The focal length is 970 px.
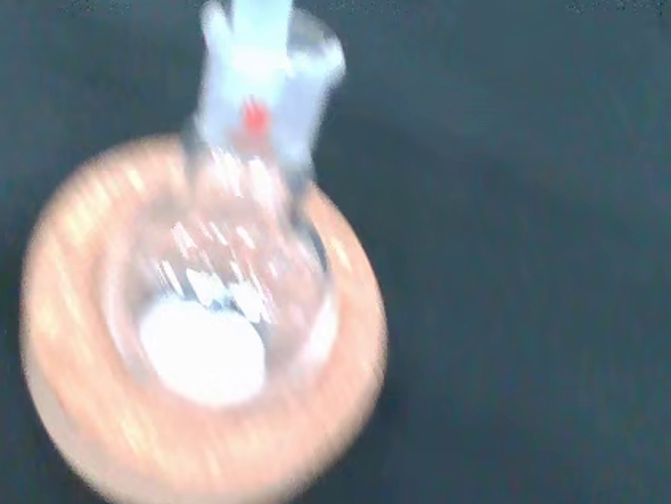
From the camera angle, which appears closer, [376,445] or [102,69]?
[376,445]

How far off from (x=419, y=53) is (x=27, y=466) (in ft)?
0.553

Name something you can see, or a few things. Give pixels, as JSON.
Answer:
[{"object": "cork ring", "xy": [203, 455]}]

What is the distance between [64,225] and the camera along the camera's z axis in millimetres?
211

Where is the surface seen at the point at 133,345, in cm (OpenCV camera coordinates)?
(-4.1, 1.9, 20.1)

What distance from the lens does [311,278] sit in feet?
0.706

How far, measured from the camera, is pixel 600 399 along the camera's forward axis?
27.2 cm

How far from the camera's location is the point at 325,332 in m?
0.218

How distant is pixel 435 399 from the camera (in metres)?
0.256

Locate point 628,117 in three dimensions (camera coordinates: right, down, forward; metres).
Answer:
(0.098, -0.045, 0.322)

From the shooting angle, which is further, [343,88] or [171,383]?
[343,88]

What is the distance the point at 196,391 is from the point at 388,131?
116 millimetres

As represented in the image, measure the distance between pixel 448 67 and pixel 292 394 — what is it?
139mm

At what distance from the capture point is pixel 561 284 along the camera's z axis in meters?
0.285

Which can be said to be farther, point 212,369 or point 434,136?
point 434,136

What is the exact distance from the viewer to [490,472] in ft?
0.827

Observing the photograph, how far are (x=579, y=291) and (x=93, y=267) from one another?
0.146 meters

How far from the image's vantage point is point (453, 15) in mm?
316
